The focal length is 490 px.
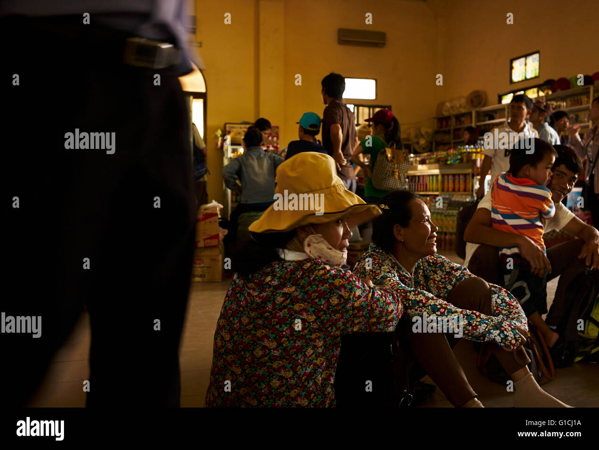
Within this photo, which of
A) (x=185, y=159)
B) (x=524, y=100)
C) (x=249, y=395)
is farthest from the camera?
(x=524, y=100)

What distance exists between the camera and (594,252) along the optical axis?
241 cm

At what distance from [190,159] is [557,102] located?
8509 mm

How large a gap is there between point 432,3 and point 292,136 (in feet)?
14.7

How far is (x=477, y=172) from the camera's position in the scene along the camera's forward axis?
618 cm

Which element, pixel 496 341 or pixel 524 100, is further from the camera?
pixel 524 100

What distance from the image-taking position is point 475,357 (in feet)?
8.33

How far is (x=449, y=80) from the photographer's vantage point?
11.1 meters

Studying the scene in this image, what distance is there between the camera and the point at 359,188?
4.87m

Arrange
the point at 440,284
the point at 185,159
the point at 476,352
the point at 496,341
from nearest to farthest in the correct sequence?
the point at 185,159 → the point at 496,341 → the point at 440,284 → the point at 476,352

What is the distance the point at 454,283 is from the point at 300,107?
28.5ft

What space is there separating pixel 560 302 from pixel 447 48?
1000 centimetres

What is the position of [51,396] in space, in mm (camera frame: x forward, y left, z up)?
(2014, 1018, -704)

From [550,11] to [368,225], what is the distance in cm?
680

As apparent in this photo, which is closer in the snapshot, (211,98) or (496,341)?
(496,341)

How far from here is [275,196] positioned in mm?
1615

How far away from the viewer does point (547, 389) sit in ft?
6.97

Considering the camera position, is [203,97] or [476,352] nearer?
[476,352]

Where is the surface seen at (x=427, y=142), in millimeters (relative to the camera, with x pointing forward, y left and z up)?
(10926, -2830, 1838)

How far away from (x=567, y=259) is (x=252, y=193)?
2892mm

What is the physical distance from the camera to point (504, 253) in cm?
240

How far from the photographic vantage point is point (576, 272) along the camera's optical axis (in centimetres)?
248
